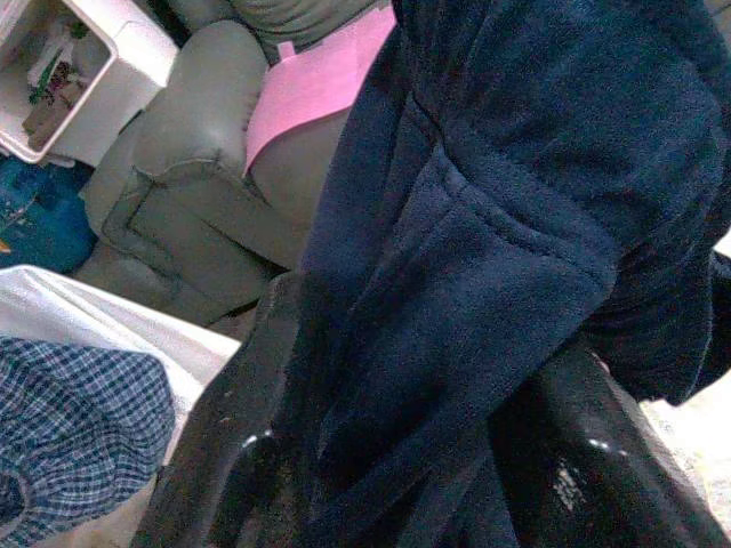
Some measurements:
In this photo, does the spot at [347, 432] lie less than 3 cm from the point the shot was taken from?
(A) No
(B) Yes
(A)
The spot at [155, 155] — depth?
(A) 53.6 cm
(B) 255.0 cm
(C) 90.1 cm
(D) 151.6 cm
(C)
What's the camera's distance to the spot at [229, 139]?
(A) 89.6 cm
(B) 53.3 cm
(A)
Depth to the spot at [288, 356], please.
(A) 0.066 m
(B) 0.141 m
(A)
